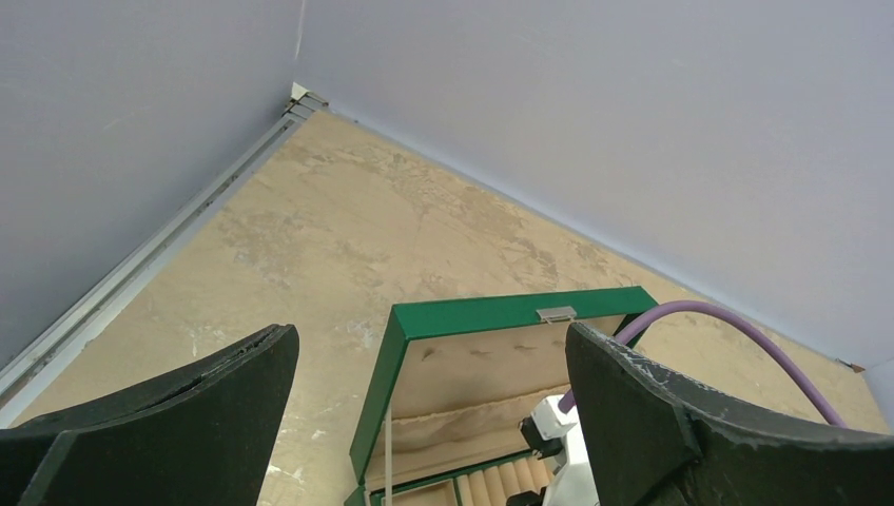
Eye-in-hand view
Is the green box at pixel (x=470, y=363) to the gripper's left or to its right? Right.
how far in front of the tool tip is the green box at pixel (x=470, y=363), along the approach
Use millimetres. 83 millimetres.
